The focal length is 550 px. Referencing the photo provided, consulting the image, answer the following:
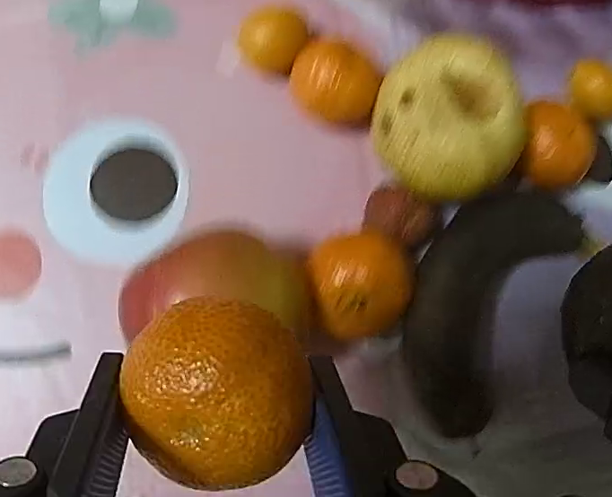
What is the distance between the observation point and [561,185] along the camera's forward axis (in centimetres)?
25.0

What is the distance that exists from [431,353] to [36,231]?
0.179m

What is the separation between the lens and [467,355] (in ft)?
0.685

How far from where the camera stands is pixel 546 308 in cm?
25.8

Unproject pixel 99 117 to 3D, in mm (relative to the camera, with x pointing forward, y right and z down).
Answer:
(244, -97, -62)

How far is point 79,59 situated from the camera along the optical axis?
248 millimetres

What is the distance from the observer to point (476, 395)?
8.09 inches

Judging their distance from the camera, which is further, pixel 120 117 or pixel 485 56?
pixel 120 117

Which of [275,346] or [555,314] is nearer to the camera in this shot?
[275,346]

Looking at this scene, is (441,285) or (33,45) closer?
(441,285)

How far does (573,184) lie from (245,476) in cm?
22.4

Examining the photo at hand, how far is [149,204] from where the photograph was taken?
0.240m

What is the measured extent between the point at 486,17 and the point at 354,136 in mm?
118

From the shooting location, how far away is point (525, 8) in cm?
29.3

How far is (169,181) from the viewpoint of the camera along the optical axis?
9.57 inches

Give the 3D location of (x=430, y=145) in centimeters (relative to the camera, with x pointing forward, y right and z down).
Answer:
(20.8, 4.9, -3.9)

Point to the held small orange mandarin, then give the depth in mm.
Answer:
(217, 393), 91 mm

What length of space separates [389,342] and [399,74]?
0.376ft

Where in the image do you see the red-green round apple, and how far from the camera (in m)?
[211, 274], 0.175 m
